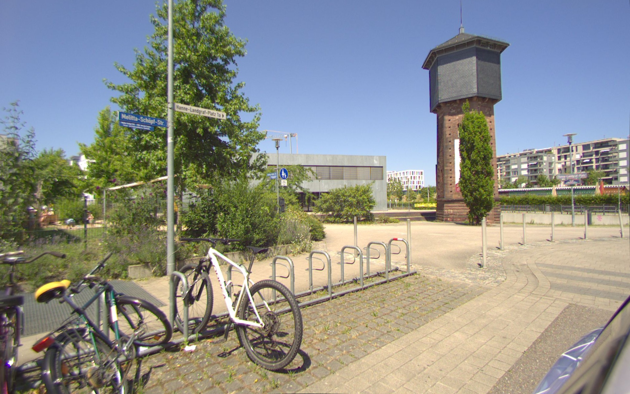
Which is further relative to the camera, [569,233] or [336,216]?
[336,216]

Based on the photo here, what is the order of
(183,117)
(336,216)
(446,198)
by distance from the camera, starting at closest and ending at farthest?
(183,117) < (336,216) < (446,198)

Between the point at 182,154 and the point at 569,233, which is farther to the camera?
the point at 569,233

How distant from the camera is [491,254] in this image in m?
8.25

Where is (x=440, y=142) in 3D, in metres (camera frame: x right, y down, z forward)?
(14.17, -5.38, 35.50)

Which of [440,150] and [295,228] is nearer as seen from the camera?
[295,228]

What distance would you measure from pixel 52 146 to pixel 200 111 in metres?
54.3

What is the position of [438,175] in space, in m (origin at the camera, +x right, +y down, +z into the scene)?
(14.10, -1.83, 35.83)

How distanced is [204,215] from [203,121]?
3.22 metres

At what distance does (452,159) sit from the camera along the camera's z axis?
32846mm

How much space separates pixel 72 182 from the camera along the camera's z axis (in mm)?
25209

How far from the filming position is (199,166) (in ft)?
35.4

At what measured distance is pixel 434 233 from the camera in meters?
13.4

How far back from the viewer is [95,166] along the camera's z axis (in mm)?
25578

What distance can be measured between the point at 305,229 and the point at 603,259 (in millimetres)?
7443

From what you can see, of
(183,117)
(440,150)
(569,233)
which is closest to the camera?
(183,117)

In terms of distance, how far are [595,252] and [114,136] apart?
13770 mm

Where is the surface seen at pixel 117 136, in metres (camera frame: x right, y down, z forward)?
(-5.83, -1.65, 9.83)

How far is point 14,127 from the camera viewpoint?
6453 millimetres

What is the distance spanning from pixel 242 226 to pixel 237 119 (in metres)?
3.95

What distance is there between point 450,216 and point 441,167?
5.55m

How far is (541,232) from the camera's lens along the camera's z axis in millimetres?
13368

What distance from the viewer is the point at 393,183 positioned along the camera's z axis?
59098mm
